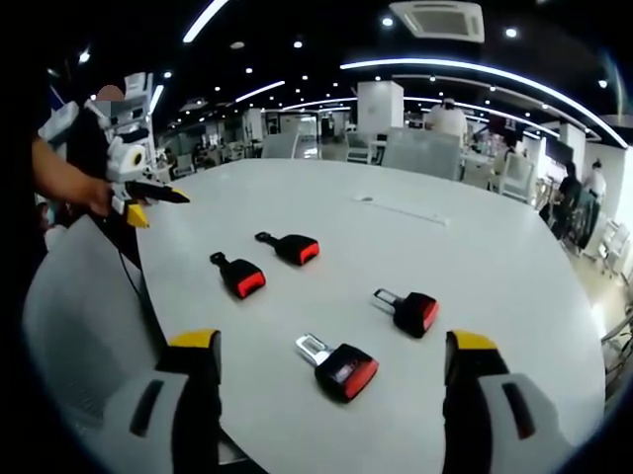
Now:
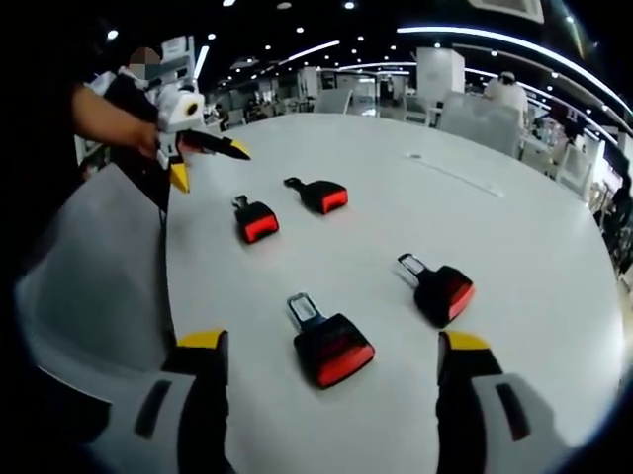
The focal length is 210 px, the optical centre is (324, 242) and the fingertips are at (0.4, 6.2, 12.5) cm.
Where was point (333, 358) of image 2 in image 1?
[351, 375]
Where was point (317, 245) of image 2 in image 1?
[303, 293]
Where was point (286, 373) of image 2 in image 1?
[312, 398]
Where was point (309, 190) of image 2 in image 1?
[282, 244]
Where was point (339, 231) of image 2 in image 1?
[317, 278]
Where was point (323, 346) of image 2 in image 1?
[339, 369]
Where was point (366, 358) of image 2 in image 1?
[373, 372]
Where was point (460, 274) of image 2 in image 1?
[425, 296]
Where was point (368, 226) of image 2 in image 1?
[340, 271]
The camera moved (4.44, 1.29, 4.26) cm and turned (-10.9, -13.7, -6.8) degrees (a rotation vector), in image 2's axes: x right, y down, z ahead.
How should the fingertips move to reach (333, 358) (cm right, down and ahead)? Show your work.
Same point in image 1: (351, 375)
Lens distortion: large, but it has little effect on this depth
Corrected for the turn = (351, 375) rotated by (10.9, 13.7, 6.8) degrees = (386, 334)
Disparity in x = 386 - 333 = 53 px
Pixels from centre = 386 - 324 = 62 px
Depth = (focal length · move right - pixels from centre · move ahead) / disparity = (210 · 4.44 - 62 · 4.26) / 53 = (932.4 - 264.12) / 53 = 668.28 / 53 = 12.6 cm
Right of the camera ≈ 0.6 cm
Down from the camera ≈ 7.9 cm
Offset = (right, down, depth) - fingertips = (0.6, 7.9, 12.6) - (0.4, 6.2, 12.5) = (0.2, 1.7, 0.1) cm
Between the fingers? maybe
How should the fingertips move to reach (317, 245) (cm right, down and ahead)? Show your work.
Same point in image 1: (303, 293)
Lens distortion: small
Corrected for the turn = (303, 293) rotated by (10.9, 13.7, 6.8) degrees = (350, 252)
Disparity in x = 350 - 317 = 33 px
Pixels from centre = 350 - 324 = 26 px
Depth = (focal length · move right - pixels from centre · move ahead) / disparity = (210 · 4.44 - 26 · 4.26) / 33 = (932.4 - 110.76) / 33 = 821.64 / 33 = 24.9 cm
Right of the camera = (x - centre x) · depth / focal length = (317 - 324) · 24.9 / 210 = -0.8 cm
Down from the camera = (y - centre y) · depth / focal length = (245 - 242) · 24.9 / 210 = 0.4 cm
Offset = (right, down, depth) - fingertips = (-0.8, 0.4, 24.9) - (0.4, 6.2, 12.5) = (-1.2, -5.8, 12.4) cm
Between the fingers? no
